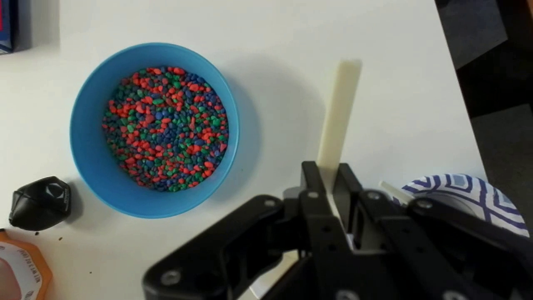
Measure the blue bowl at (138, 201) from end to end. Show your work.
Real size: about 18.1 cm
Edges: (154, 43), (154, 218)
Size in the image = 218 - 43 = 175 px
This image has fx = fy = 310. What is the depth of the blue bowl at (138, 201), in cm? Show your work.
Distance from the camera = focal length * real size / size in the image = 310 * 18.1 / 175 = 32.1 cm
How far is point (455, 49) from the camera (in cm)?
116.5
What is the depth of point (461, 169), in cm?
34.1
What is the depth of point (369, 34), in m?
0.359
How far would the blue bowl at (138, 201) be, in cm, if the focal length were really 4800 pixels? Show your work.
Distance from the camera = focal length * real size / size in the image = 4800 * 18.1 / 175 = 496.5 cm
